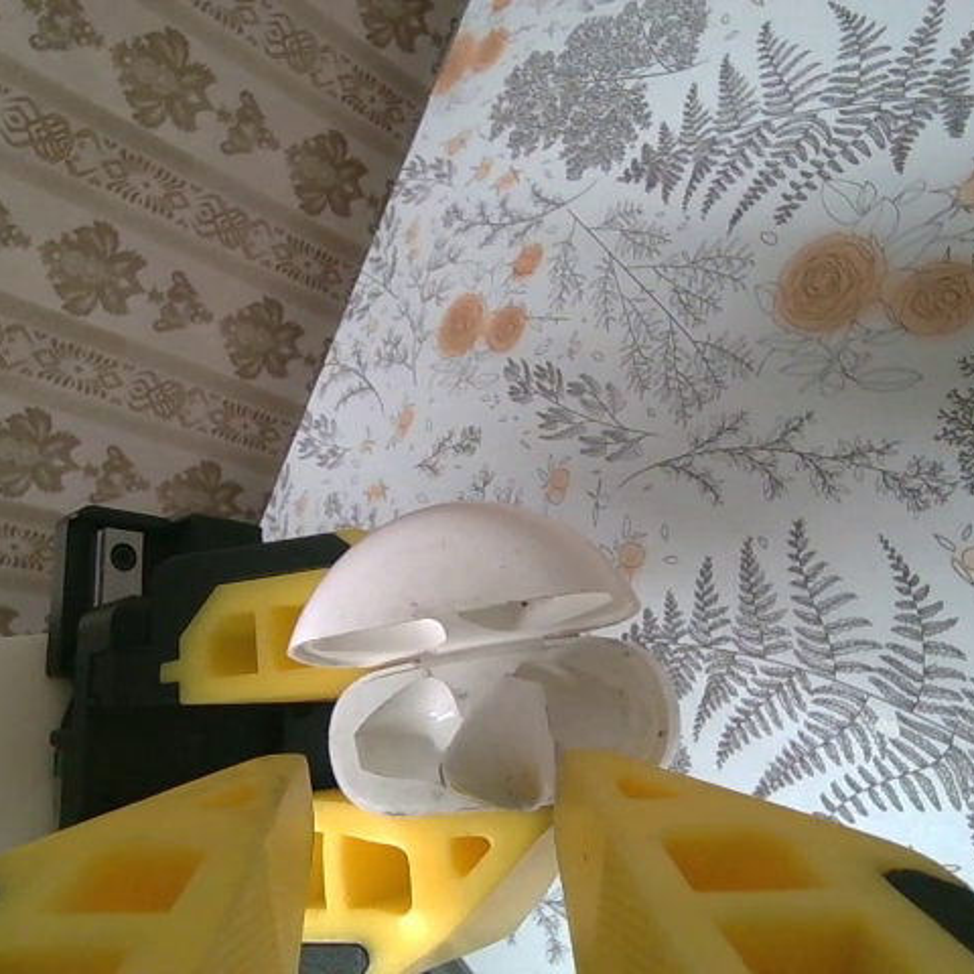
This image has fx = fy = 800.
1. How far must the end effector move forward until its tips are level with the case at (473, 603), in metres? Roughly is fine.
It's 0.01 metres.
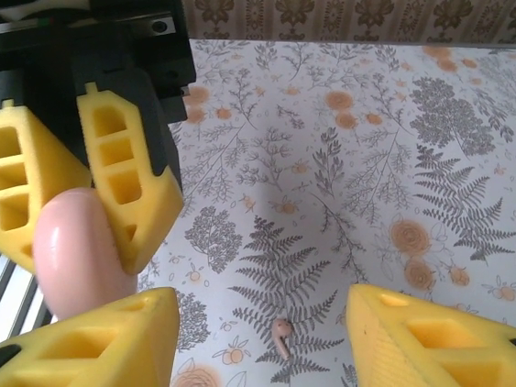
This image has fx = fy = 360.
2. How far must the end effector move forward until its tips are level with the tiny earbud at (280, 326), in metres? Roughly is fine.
It's 0.15 metres.
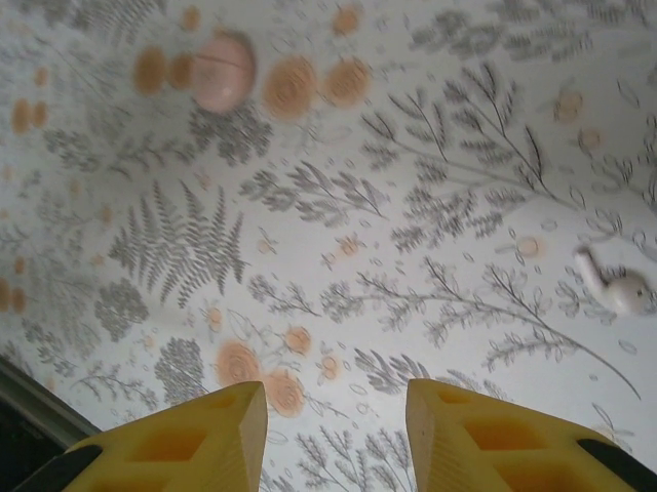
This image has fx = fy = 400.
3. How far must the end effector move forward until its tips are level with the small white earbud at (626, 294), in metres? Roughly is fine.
It's 0.08 metres.
